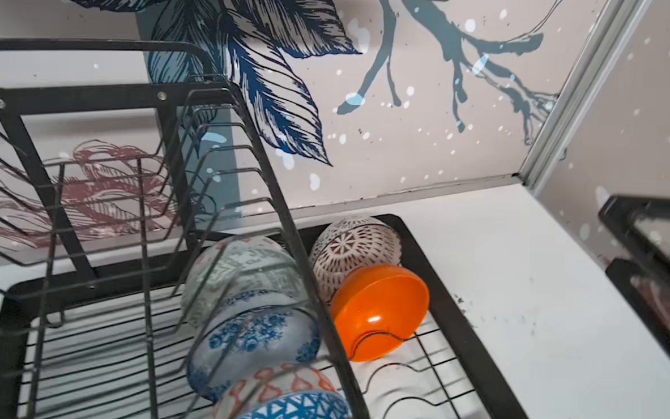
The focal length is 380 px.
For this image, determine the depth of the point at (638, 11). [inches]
approx. 21.3 inches
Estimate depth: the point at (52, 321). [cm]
approx. 41.0 centimetres
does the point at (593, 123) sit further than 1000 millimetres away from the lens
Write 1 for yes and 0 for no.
0
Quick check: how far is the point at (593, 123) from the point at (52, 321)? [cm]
approx. 80.6 centimetres
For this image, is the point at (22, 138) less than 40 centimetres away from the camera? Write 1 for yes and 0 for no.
1
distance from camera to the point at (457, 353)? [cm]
approx. 41.0 centimetres
